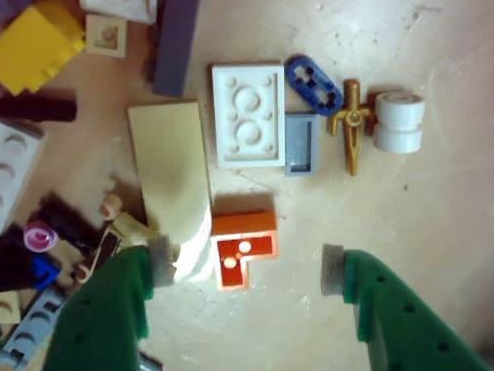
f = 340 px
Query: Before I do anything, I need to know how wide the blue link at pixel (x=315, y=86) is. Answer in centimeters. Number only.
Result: 1.4
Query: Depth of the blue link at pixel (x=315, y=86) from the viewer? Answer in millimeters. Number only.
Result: 152
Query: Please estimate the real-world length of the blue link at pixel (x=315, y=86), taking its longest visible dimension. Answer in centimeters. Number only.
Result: 3.1
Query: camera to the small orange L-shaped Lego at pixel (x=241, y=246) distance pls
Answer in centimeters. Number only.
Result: 16.5
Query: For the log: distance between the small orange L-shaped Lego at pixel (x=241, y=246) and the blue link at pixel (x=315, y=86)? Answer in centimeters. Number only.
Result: 8.2
